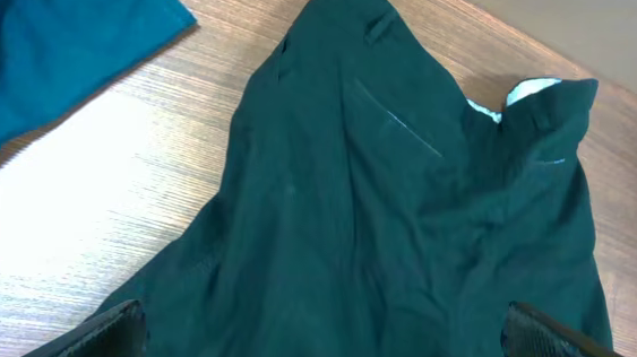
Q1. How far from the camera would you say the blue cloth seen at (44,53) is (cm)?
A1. 30.0

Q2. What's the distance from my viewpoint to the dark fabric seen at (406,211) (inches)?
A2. 14.8

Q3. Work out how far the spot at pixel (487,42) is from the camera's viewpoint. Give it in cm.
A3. 47.6

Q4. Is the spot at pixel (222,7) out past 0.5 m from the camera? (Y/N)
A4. N

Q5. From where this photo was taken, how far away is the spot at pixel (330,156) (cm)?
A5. 35.7

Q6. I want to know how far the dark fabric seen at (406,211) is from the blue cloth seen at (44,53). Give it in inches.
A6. 13.6

